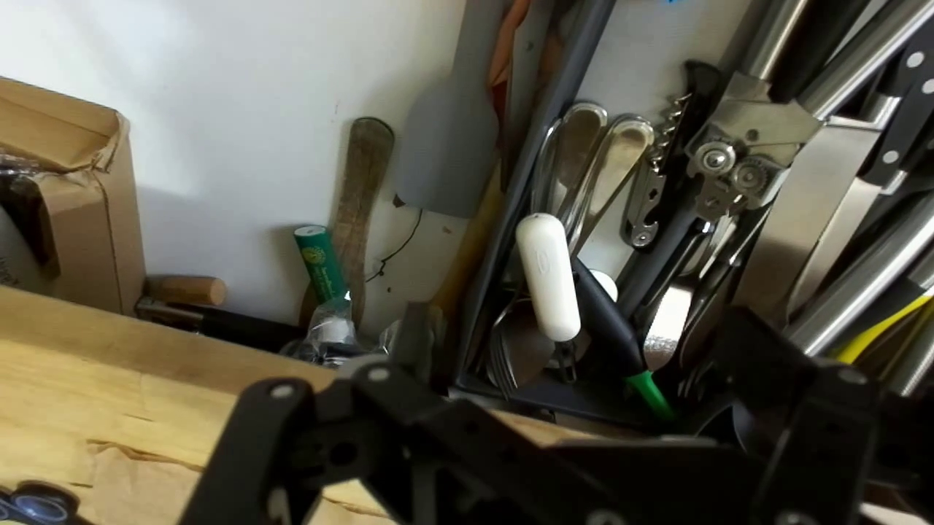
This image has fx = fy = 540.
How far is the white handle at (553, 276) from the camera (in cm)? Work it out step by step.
True size ≈ 2.8 cm
Edge pixels: (527, 282), (571, 273)
Apparent size = √((571 − 527)² + (282 − 273)²) = 45 px
Depth = focal length × true size ÷ apparent size = 540 × 2.8 ÷ 45 = 33.6 cm
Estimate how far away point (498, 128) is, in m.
0.316
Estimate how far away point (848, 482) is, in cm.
7.9
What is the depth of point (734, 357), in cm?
14.9
